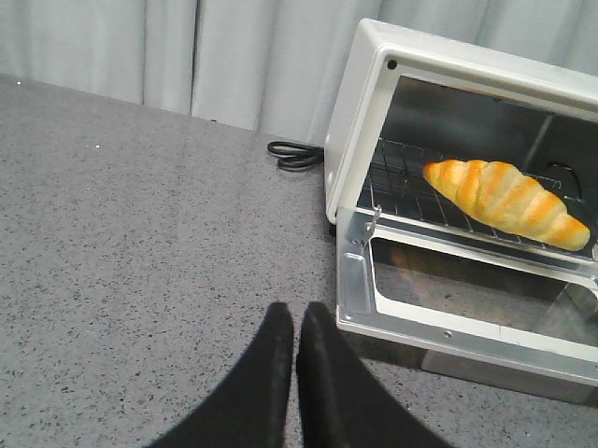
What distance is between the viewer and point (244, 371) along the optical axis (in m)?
0.080

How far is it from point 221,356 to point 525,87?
326mm

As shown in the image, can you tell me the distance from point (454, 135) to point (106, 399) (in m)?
0.482

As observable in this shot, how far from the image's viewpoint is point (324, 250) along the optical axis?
0.462m

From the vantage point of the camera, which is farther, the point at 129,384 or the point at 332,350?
the point at 129,384

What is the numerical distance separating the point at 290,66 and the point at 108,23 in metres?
0.254

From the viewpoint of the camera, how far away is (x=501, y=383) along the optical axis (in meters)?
0.349

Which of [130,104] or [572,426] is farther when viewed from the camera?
[130,104]

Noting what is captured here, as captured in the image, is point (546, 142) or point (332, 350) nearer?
point (332, 350)

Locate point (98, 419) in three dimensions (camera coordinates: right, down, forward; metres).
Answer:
(-0.113, 0.121, 0.262)

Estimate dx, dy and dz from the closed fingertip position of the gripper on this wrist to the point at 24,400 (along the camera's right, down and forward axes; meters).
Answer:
(-0.154, 0.077, 0.145)

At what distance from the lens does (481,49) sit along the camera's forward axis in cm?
53.7

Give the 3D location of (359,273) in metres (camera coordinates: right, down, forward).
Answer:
(0.049, 0.056, 0.379)

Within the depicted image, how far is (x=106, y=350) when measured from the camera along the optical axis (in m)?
0.303

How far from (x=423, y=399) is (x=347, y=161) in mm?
214

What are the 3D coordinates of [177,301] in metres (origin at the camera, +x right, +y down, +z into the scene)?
(-0.094, 0.074, 0.355)

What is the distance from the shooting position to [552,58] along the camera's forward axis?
66.4 cm

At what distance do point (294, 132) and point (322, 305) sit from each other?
0.625 metres

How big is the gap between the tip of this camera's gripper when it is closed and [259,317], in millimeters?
252

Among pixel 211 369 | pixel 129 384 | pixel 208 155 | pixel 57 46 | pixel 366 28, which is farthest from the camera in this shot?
pixel 57 46

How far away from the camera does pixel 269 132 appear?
717 mm

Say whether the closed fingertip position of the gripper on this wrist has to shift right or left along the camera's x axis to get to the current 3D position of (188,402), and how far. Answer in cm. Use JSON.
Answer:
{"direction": "left", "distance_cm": 6.8}

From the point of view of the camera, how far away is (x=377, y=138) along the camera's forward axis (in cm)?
42.7

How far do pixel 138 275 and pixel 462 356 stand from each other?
253mm

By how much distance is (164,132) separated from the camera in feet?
2.062

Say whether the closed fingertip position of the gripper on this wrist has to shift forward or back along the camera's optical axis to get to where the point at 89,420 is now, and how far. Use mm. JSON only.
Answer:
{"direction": "forward", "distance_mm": 144}

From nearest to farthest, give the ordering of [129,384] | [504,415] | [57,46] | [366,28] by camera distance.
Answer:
[129,384], [504,415], [366,28], [57,46]
